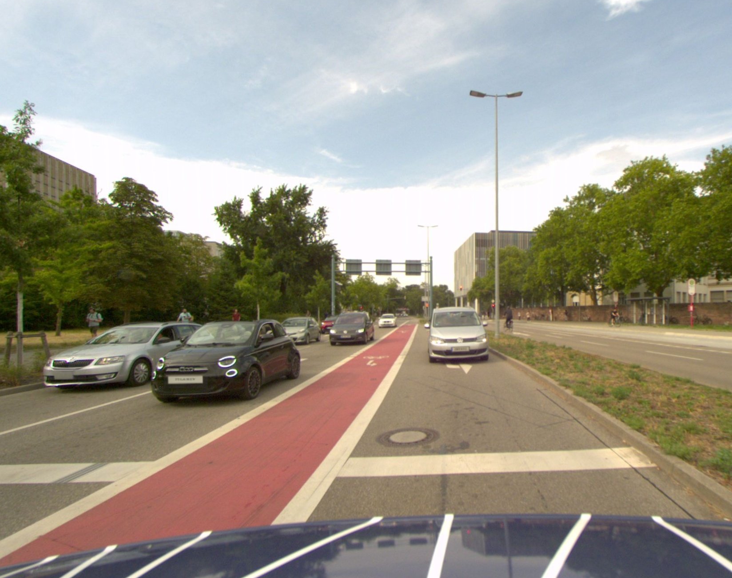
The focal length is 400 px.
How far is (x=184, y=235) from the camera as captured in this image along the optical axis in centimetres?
4437

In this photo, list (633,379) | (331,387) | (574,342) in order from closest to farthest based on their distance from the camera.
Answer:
(633,379)
(331,387)
(574,342)

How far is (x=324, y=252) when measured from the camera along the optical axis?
184 ft

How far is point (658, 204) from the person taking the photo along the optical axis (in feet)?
141

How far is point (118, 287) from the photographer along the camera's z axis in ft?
120

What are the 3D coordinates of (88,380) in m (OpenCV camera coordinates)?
(-5.60, 1.96, 9.80)

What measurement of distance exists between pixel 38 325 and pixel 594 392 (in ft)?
133

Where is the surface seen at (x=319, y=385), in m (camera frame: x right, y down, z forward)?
(-0.97, 2.29, 9.89)

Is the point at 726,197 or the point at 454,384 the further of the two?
the point at 726,197

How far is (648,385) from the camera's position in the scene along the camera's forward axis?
6.33 metres

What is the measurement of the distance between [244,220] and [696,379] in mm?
54305

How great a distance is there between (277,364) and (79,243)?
21.2 feet

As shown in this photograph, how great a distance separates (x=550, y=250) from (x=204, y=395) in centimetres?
4686

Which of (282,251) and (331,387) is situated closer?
(331,387)

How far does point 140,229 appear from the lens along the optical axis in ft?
109

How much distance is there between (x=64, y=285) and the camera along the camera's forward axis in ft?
85.9

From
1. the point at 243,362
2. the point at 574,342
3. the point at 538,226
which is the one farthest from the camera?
the point at 538,226

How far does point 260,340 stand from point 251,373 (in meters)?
1.45

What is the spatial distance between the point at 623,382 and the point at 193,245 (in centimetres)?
5436

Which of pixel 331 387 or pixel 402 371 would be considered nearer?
pixel 331 387

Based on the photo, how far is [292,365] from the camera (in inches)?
401

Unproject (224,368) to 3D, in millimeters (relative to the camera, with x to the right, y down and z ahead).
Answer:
(-2342, 1412, 7702)

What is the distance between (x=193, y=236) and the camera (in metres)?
53.4
